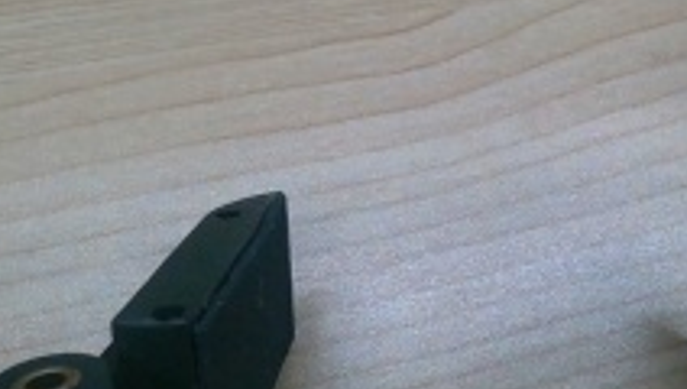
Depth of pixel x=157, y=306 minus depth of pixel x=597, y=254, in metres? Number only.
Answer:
-0.045
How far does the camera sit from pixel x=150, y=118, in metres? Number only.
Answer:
0.136
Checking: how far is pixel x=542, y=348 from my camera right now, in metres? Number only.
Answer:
0.108
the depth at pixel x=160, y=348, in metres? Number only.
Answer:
0.067
